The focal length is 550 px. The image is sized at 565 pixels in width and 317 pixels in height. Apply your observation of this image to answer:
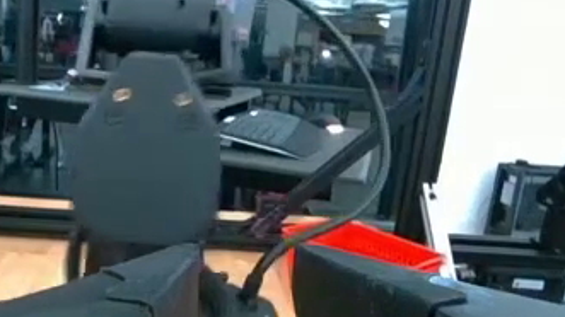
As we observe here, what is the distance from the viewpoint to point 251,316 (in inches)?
11.37

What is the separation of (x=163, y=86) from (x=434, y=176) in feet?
1.913

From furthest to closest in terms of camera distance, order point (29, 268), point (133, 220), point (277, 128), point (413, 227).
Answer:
point (277, 128) → point (413, 227) → point (29, 268) → point (133, 220)

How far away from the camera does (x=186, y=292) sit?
8.3 centimetres

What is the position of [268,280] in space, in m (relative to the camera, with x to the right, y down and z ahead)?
(-0.018, 0.143, 0.647)

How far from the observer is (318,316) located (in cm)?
9.2

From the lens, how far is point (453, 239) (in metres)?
0.820

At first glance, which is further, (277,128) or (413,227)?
(277,128)

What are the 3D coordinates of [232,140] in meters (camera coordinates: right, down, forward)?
(-0.099, -0.034, 1.070)

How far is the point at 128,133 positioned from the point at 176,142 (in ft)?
0.067

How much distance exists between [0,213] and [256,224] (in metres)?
0.336

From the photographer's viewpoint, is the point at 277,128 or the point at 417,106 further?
the point at 277,128

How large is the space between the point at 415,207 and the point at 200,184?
605 millimetres

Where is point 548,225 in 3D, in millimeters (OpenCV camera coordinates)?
(373, 97, 846)

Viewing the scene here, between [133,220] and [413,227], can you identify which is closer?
[133,220]

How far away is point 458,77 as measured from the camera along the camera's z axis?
2.352 ft

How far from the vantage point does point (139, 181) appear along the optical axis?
0.222m

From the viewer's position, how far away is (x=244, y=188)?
1.010m

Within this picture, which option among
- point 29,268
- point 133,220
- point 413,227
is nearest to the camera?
point 133,220

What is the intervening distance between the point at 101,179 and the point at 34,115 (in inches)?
34.69

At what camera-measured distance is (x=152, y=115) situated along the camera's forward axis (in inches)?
9.00

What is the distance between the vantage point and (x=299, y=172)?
989 millimetres

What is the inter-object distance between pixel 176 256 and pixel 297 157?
0.950 m
